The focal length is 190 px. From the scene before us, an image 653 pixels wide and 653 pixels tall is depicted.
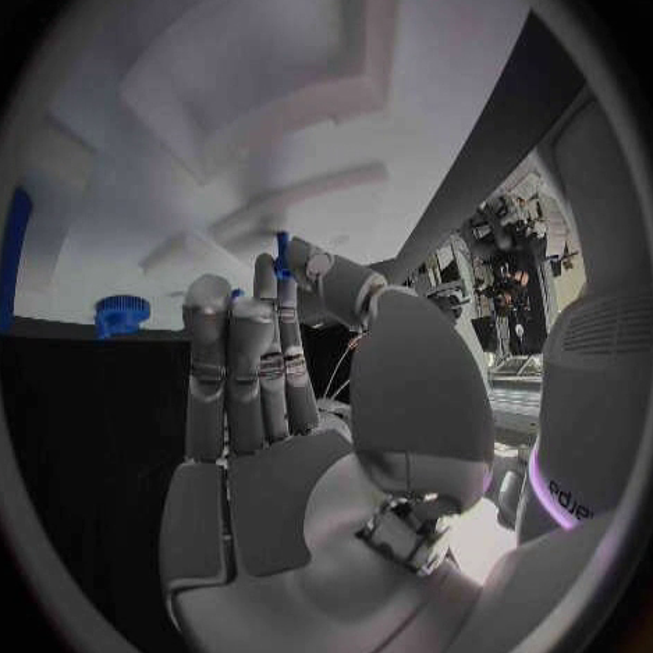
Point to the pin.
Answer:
(283, 256)

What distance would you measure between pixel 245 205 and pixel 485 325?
11.170 feet

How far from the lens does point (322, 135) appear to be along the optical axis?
0.065 meters

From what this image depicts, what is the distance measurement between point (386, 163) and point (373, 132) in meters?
0.023

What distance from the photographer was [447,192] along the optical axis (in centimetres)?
12.4

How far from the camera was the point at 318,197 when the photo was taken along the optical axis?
97 millimetres

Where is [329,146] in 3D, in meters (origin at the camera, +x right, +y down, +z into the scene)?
(0.002, -0.066, 0.071)

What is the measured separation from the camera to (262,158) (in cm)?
6.7

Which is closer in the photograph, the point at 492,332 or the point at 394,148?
the point at 394,148

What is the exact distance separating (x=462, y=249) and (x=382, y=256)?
3.203 meters

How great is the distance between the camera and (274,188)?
0.282 ft

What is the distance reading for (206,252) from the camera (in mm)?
115

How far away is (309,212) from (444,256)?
3.034m

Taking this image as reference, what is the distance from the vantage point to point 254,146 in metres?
0.060

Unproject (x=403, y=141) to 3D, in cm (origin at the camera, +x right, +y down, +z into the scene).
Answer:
(3.9, -7.5, 7.3)

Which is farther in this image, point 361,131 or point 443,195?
point 443,195

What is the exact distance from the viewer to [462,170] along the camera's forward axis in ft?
0.323

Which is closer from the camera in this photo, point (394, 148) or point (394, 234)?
point (394, 148)
